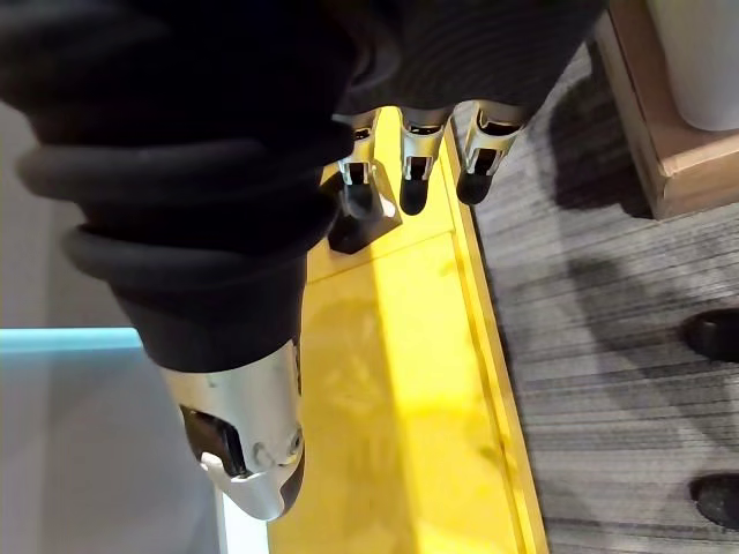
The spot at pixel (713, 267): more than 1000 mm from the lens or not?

no

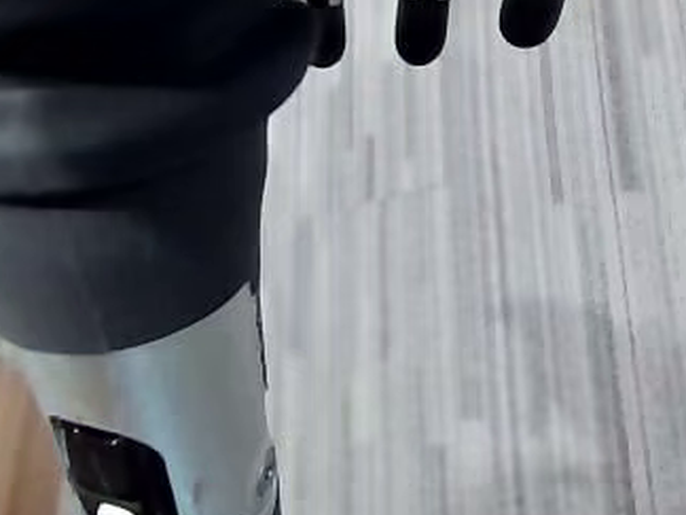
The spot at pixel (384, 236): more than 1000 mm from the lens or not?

no

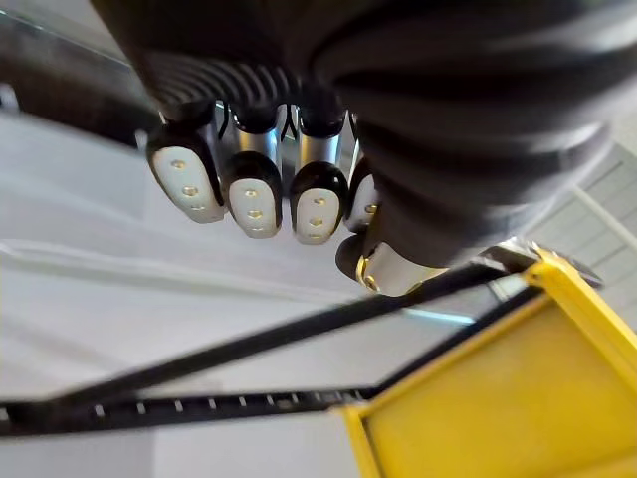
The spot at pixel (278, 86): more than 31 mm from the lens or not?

yes

